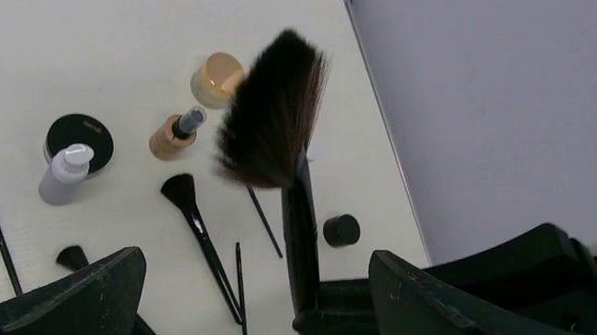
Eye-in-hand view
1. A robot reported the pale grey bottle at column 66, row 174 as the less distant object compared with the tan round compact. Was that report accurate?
yes
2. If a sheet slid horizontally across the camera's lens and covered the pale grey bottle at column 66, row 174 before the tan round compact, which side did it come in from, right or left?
left
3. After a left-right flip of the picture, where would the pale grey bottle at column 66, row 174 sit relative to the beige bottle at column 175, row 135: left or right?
right
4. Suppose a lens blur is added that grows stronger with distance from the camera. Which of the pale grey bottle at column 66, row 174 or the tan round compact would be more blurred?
the tan round compact
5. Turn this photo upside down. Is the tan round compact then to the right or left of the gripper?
right
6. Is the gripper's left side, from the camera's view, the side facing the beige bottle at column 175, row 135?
yes
